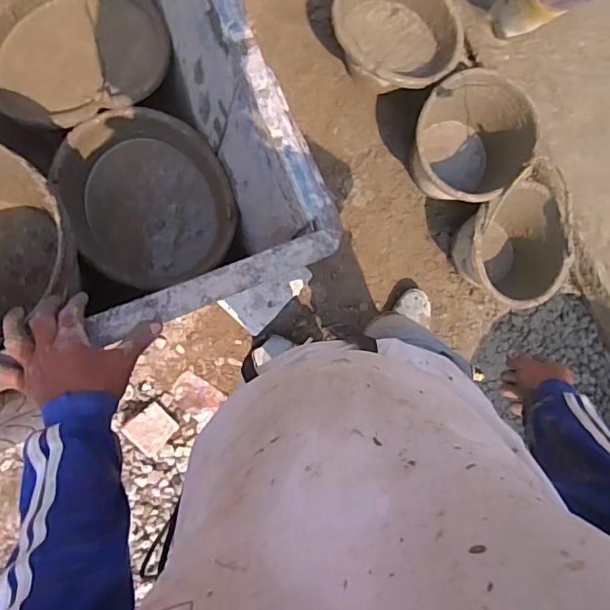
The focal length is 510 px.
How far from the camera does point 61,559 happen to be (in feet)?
1.28

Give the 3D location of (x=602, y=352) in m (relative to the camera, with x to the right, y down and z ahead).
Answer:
(0.846, 0.128, 1.381)

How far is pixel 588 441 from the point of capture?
17.86 inches

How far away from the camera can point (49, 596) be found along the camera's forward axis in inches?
14.86

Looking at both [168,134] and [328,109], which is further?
[328,109]

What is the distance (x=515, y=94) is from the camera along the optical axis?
1.14 metres

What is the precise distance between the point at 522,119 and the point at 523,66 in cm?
45.9

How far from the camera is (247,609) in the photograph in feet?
0.70

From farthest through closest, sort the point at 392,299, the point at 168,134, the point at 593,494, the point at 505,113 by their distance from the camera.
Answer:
the point at 392,299 → the point at 505,113 → the point at 168,134 → the point at 593,494

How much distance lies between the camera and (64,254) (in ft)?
2.26

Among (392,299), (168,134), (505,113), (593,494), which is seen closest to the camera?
(593,494)

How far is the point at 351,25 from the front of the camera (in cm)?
117.0

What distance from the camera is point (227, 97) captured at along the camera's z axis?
2.345 ft

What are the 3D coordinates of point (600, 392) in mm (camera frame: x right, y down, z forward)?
(848, 243, 1400)

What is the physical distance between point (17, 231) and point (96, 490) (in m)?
0.62

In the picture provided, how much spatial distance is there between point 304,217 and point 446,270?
0.84 m

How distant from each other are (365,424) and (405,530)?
0.10 meters

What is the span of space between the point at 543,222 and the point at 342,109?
1.926 feet

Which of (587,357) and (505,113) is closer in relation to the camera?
(505,113)

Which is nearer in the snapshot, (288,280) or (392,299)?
(288,280)

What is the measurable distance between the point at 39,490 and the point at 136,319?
18.9 cm

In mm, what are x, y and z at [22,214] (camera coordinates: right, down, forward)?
(-475, -159, 889)

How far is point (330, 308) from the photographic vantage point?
1326mm
